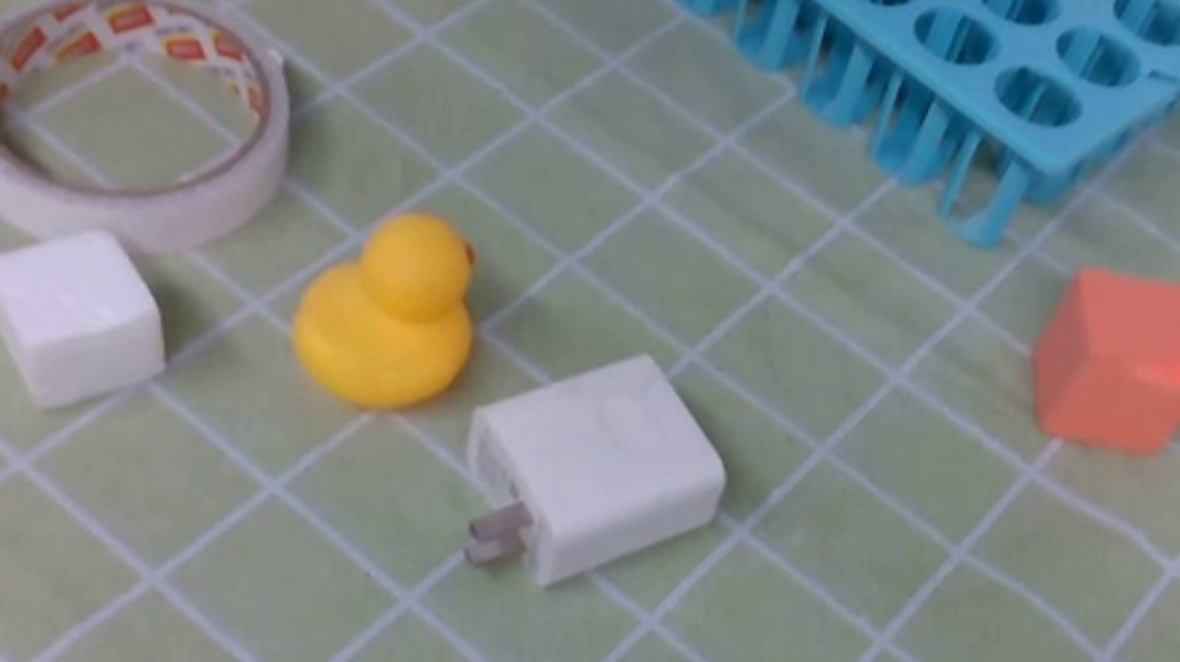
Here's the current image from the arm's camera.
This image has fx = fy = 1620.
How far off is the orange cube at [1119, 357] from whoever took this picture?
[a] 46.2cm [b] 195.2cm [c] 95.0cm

[a] 46.2cm

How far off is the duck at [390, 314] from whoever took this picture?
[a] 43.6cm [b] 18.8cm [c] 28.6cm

[a] 43.6cm

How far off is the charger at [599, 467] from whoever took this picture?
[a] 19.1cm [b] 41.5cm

[b] 41.5cm

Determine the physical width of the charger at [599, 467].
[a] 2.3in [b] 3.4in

[a] 2.3in

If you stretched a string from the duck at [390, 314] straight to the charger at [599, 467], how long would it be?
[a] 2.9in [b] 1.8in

[a] 2.9in

